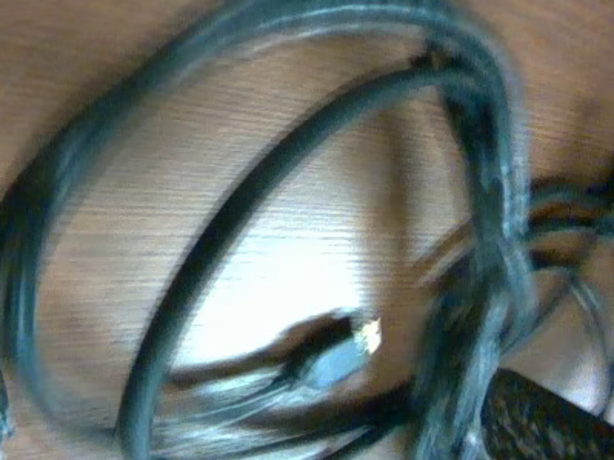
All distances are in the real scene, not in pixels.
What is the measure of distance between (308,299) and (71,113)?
8.4cm

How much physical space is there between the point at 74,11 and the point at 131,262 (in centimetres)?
5.7

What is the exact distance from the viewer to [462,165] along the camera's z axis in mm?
169

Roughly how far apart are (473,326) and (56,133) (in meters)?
0.146

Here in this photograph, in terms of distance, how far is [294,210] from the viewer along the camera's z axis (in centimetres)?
13.9

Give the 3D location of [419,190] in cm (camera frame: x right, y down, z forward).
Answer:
(3.5, -1.3, 16.1)

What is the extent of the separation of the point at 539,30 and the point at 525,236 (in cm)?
7.3

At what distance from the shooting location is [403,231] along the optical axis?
163 mm

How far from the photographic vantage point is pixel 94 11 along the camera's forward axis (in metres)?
0.098

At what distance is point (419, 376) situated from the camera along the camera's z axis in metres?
0.189

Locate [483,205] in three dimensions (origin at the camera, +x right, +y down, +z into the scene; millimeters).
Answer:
(58, -8, 173)

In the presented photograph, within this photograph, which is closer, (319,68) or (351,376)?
(319,68)

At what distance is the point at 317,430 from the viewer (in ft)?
0.554

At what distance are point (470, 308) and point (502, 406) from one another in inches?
3.51

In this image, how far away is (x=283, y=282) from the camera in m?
0.144

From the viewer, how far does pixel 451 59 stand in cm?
15.1

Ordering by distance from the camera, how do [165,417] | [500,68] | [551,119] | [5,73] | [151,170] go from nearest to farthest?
[5,73] < [151,170] < [165,417] < [500,68] < [551,119]

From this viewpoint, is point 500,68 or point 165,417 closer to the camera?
point 165,417

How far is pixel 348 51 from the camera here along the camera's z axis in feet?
0.438

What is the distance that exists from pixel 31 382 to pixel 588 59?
0.206 metres

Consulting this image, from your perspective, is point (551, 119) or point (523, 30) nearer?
point (523, 30)

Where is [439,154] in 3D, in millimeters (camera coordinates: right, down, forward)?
(41, -24, 162)

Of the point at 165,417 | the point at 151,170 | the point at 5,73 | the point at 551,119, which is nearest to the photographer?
the point at 5,73
